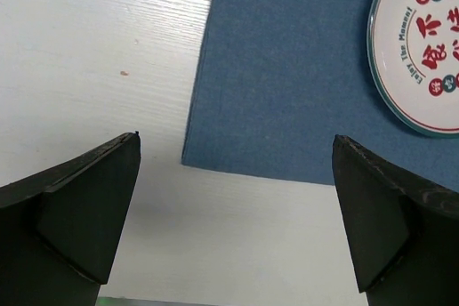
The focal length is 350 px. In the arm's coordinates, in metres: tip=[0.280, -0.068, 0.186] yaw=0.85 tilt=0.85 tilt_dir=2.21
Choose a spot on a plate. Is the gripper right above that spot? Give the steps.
Plate: pixel (452, 37)
Where the gripper would land: (197, 110)
Error right in the picture ≈ 0.260 m
Error up in the picture ≈ 0.072 m
Picture right, in the arm's axes = (cos(yaw), sin(yaw)) = (cos(0.85), sin(0.85)) = (0.660, 0.751)
Picture up, in the arm's axes = (-sin(yaw), cos(yaw)) = (-0.751, 0.660)
Move = error right × picture right + error up × picture up = 0.260 × (0.660, 0.751) + 0.072 × (-0.751, 0.660) = (0.118, 0.243) m
Target = tip + move = (0.280, -0.068) + (0.118, 0.243) = (0.398, 0.175) m
Distance to move = √(0.118² + 0.243²) = 0.270 m
Lined up (within 0.02 m)? 0.270 ≥ 0.02, so no
